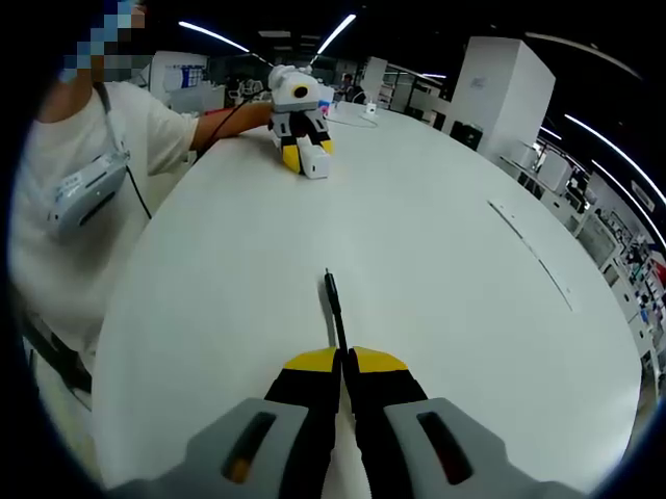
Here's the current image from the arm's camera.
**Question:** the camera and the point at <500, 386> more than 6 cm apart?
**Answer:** yes

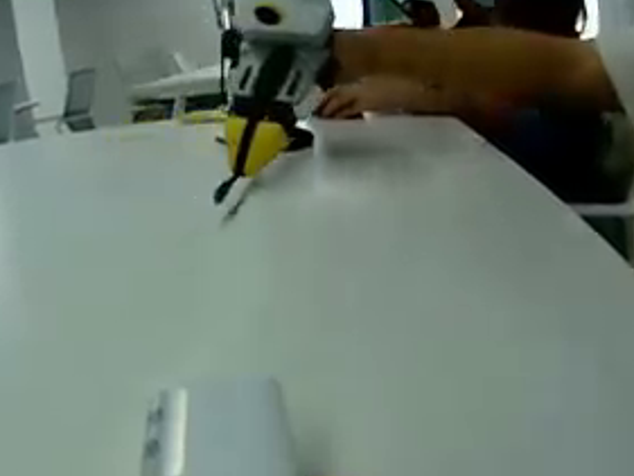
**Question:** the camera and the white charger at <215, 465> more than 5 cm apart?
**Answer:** yes

